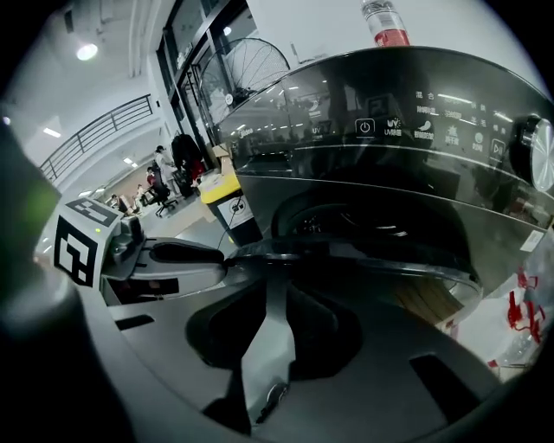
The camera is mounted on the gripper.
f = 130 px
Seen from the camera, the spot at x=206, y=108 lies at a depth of 166.6 centimeters.
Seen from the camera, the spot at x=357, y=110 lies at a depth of 9.1 centimeters.
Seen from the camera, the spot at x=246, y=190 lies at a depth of 33.7 centimeters.
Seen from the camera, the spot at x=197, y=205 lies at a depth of 226.1 centimeters.
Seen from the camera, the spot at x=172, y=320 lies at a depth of 66.1 centimeters.
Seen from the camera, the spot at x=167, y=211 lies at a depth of 268.0 centimeters.
